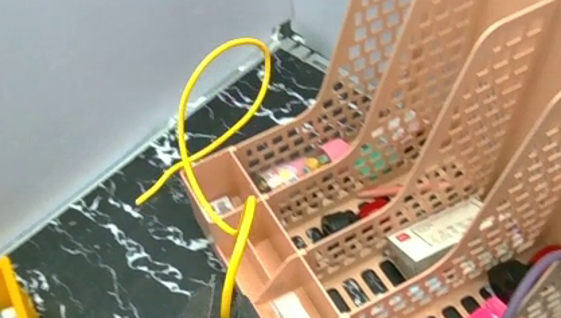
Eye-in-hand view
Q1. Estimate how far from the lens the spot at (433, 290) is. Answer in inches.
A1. 23.1 inches

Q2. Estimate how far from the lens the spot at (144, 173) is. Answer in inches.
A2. 30.4 inches

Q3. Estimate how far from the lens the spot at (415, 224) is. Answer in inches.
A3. 25.2 inches

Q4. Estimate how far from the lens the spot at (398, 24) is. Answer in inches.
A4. 26.2 inches

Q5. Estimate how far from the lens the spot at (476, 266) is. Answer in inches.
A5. 23.7 inches

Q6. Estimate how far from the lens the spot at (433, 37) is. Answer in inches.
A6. 23.0 inches

